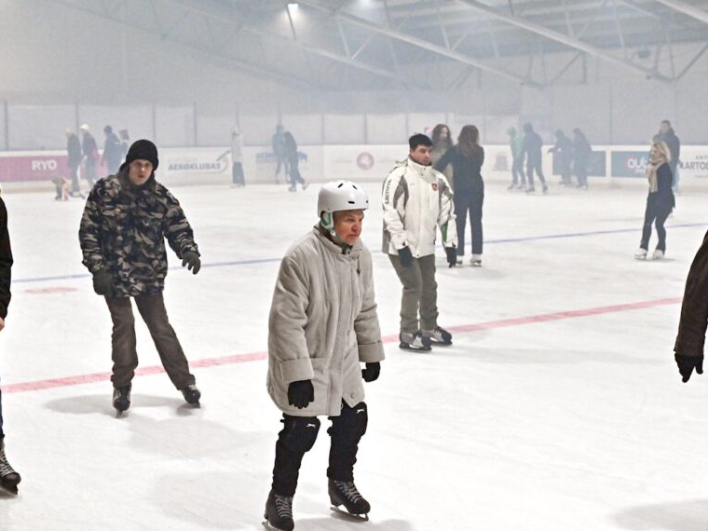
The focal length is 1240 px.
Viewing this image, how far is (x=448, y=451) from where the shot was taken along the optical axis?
593cm

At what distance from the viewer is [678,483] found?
5.32 meters

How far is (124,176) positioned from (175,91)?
33565 mm

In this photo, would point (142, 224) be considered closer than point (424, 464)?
No

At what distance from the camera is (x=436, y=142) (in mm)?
14507

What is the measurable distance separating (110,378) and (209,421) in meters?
1.30

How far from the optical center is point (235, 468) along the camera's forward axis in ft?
18.7

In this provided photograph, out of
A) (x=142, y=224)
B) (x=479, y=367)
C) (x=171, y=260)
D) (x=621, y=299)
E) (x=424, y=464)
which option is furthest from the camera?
(x=171, y=260)

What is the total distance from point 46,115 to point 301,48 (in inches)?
391

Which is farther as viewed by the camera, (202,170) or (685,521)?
(202,170)

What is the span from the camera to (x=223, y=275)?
13578 millimetres

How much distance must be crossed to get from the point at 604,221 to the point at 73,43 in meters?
21.8

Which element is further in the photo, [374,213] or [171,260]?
[374,213]

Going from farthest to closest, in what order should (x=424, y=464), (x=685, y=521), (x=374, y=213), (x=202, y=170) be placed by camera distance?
(x=202, y=170) > (x=374, y=213) > (x=424, y=464) > (x=685, y=521)

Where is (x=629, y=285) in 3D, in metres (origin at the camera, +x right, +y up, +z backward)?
(2.76, -0.20, -12.34)

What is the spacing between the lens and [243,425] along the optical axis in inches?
259

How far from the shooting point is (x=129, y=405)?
694cm

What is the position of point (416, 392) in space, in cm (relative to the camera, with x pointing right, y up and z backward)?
(37, -76, -735)

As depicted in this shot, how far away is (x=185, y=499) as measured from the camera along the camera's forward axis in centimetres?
520

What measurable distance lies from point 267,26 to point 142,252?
34.0m

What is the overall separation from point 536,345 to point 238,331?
7.74 feet

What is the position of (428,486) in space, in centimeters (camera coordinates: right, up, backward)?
(32, -95, -532)

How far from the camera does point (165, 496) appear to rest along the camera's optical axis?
5.26 metres
